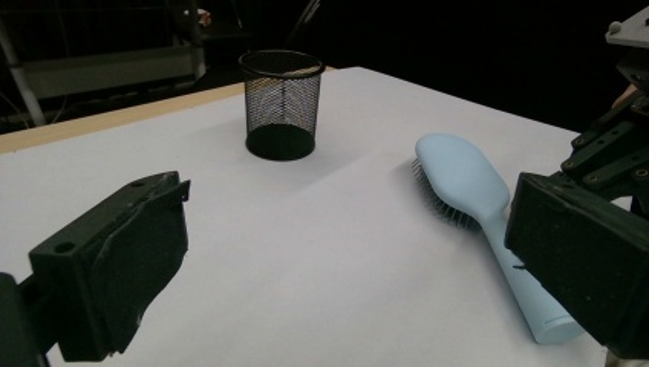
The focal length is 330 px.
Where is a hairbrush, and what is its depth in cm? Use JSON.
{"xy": [467, 184], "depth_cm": 29.5}
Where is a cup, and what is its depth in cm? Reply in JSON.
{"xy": [282, 104], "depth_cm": 33.3}
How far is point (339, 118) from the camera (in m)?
0.48
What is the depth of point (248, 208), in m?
0.30
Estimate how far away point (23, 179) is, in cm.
30.5
